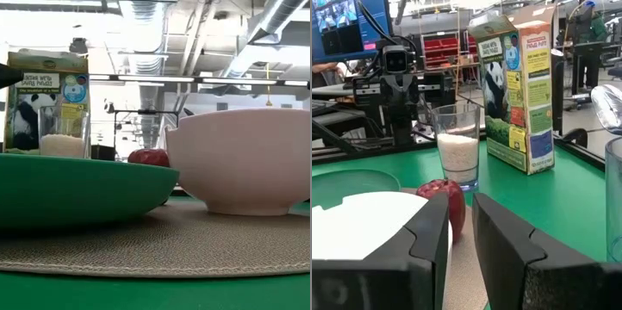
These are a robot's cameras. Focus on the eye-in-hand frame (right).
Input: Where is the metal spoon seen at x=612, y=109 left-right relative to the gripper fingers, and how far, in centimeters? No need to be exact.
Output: Lining my fingers up with the metal spoon seen at x=612, y=109 takes a sideways move of 17 centimeters right.
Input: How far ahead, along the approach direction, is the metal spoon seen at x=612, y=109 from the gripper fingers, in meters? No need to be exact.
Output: Measured along the approach axis, the fingertips are short of the metal spoon seen at x=612, y=109 by 0.18 meters.
